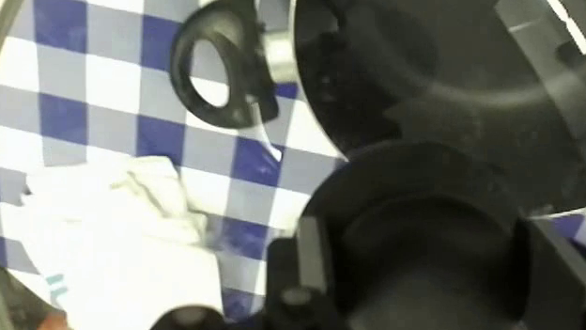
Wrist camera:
Q1. Give me the range from the camera to the point at (302,181). Use meters. Round it.
A1. 0.57 m.

Q2. Tell me the distance from the viewpoint to the spot at (433,307). Use meters. Round it.
A2. 0.15 m.

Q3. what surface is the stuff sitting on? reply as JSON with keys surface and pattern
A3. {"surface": "cloth-like table covering", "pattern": "blue and white checks"}

Q4. Which object lies further away from the lens, the point at (256,261) or the point at (273,322)?
A4. The point at (256,261).

Q5. Need the farther of the point at (449,299) and the point at (269,222) from the camera.
A5. The point at (269,222).

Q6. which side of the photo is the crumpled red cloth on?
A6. left side, but it's white, not red

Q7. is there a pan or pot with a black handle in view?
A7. yes, near the top

